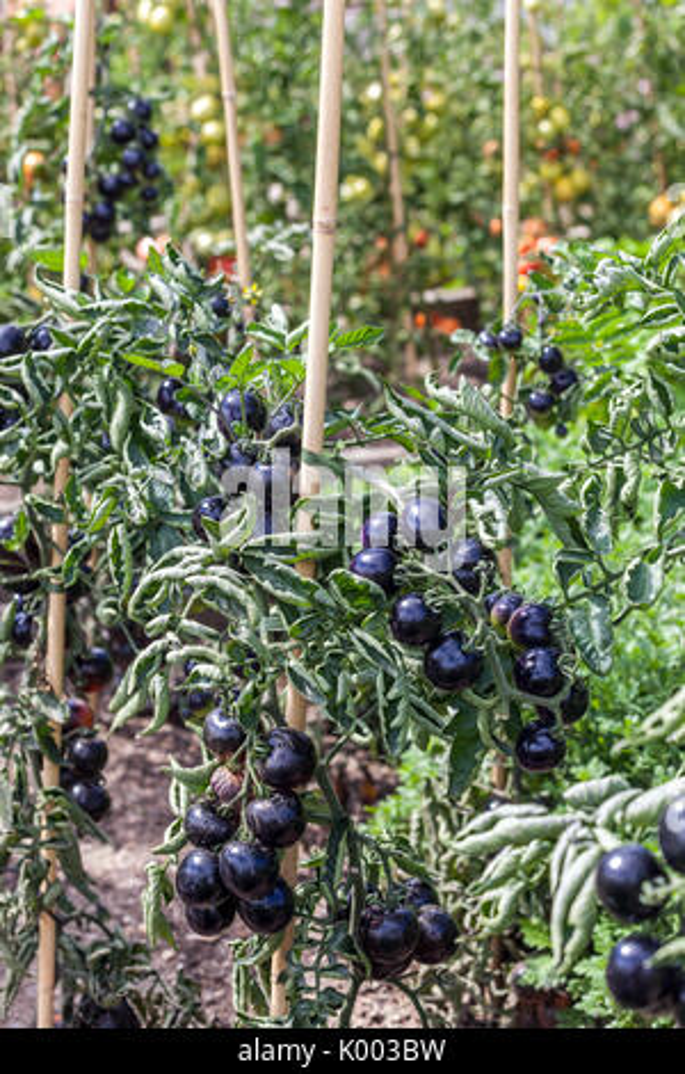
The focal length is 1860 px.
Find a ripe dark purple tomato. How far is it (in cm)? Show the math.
Location: (626, 883)
Edges: (626, 844), (629, 924)
Span in the image = sqrt((629 - 626)**2 + (924 - 844)**2) = 80 px
Physical span ~ 4.2 cm
Distance = focal length * physical span / span in the image = 1860 * 4.2 / 80 = 97.7 cm
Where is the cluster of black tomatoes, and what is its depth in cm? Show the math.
Location: (453, 643)
Edges: (373, 515), (565, 752)
Span in the image = sqrt((565 - 373)**2 + (752 - 515)**2) = 305 px
Physical span ~ 19.7 cm
Distance = focal length * physical span / span in the image = 1860 * 19.7 / 305 = 120.1 cm
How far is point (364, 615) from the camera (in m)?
1.21
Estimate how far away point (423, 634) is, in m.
1.19
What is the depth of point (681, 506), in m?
1.21
